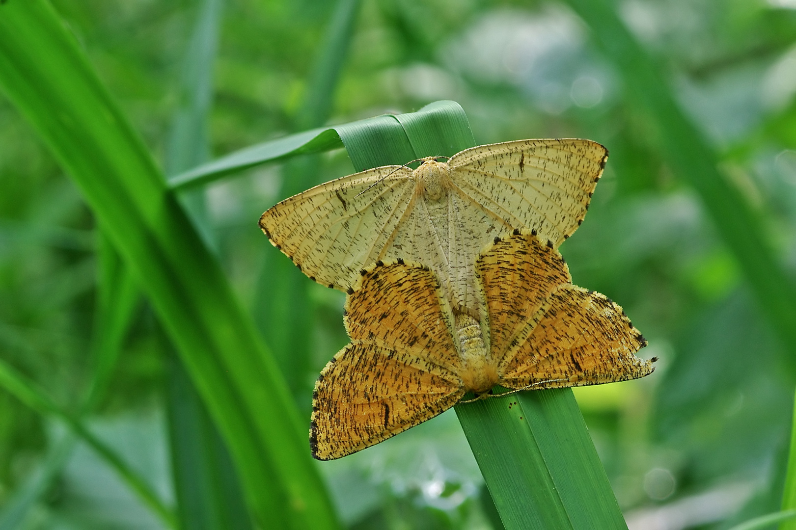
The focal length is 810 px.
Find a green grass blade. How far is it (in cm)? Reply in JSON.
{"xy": [494, 432], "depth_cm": 9.2}
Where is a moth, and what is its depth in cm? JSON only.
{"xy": [438, 211], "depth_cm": 10.4}
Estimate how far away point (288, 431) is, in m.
0.110
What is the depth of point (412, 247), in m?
0.105
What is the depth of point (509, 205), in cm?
10.3
